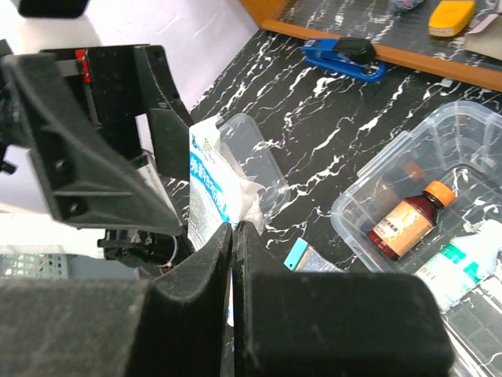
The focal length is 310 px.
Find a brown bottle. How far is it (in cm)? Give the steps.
Position in the image: (409, 223)
Opposite edges: (380, 249), (447, 187)
Size in pixels = sqrt((447 - 380)^2 + (249 - 187)^2) = 91 px
Real size: about 9.8 cm
Distance from the camera = focal length * real size / size in pixels = 310 * 9.8 / 91 = 33.4 cm
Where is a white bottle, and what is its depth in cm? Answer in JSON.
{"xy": [466, 261], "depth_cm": 29.2}
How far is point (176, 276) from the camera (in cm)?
7.9
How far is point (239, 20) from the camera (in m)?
0.682
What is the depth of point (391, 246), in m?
0.337
